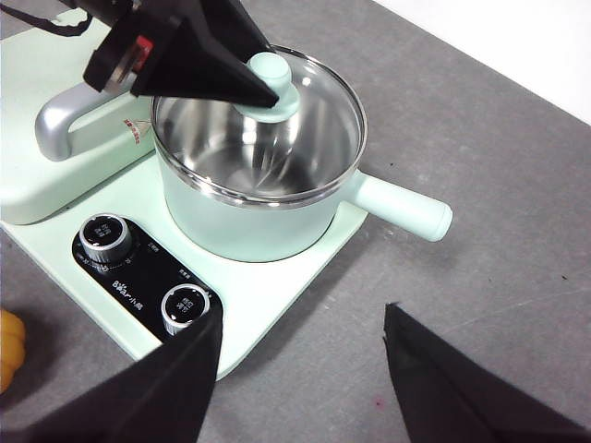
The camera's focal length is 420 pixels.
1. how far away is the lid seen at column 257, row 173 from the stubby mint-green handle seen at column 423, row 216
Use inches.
5.3 in.
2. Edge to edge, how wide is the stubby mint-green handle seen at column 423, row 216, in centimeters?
2.9 cm.
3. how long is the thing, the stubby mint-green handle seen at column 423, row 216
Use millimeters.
79 mm.
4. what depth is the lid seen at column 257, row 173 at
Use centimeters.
33.2 cm.
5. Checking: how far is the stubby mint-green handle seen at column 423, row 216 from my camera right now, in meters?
0.317 m.
